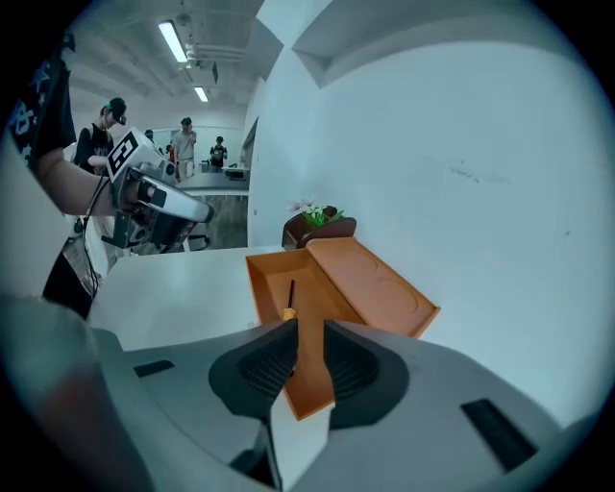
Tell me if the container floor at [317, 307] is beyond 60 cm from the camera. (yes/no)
No
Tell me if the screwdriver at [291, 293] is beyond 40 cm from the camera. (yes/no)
No
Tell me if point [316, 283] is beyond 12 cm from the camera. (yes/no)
Yes
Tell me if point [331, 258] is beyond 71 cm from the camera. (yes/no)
No
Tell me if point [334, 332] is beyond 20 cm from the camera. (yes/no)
No
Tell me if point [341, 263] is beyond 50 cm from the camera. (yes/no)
No
